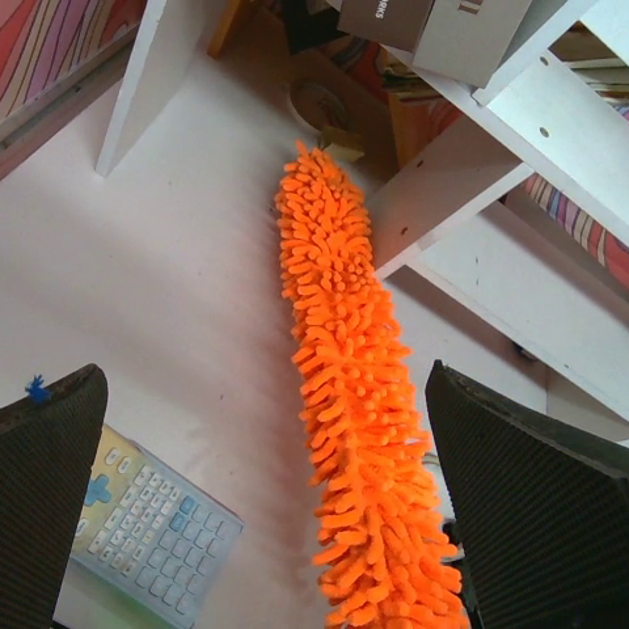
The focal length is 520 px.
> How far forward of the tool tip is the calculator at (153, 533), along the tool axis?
Approx. 0.023 meters.
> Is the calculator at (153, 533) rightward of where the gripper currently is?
No.
